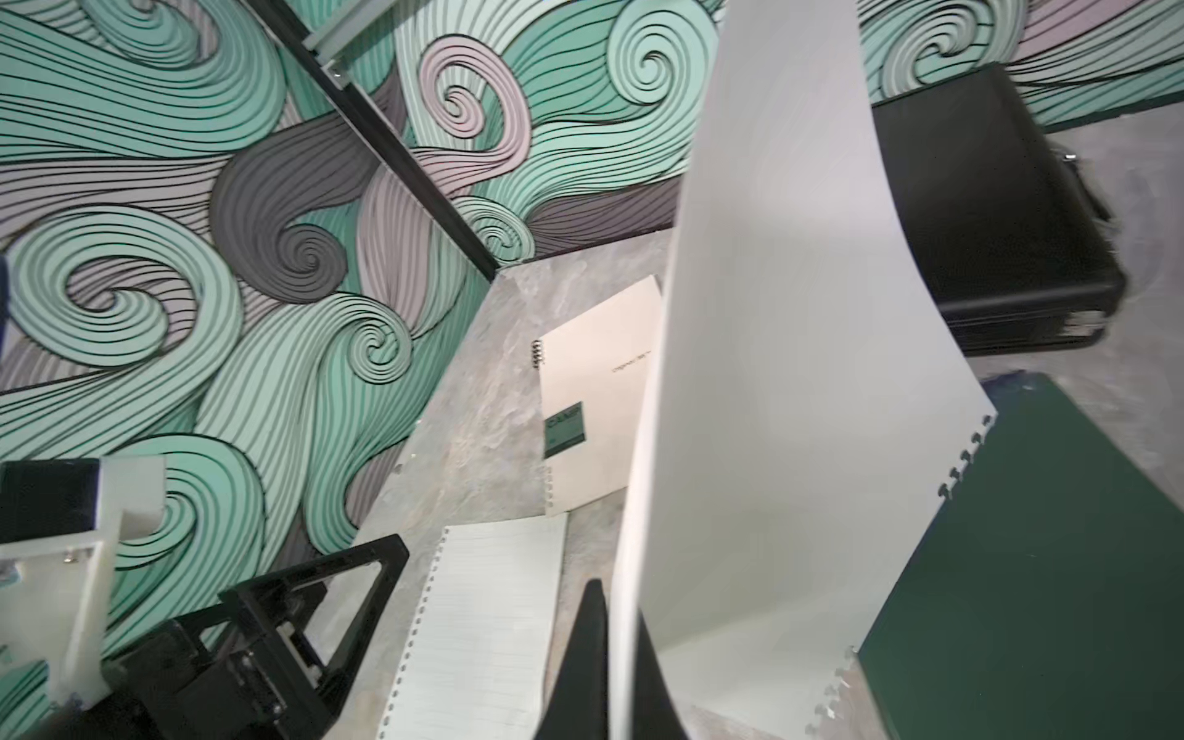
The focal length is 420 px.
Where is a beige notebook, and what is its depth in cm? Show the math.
Location: (594, 356)
Edge pixels: (561, 512), (602, 302)
Size in pixels = sqrt((602 - 561)^2 + (512 - 302)^2) = 214 px
Physical size ≈ 27.5 cm
Depth = focal length * physical size / size in pixels = 420 * 27.5 / 214 = 54.0 cm
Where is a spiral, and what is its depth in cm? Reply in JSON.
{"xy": [503, 232], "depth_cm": 79.2}
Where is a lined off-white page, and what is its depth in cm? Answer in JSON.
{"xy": [466, 689], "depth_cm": 36.9}
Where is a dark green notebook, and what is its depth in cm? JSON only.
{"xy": [1025, 638], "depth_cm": 23.4}
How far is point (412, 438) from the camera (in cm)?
62.9
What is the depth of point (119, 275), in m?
0.439
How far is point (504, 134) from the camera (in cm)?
63.4
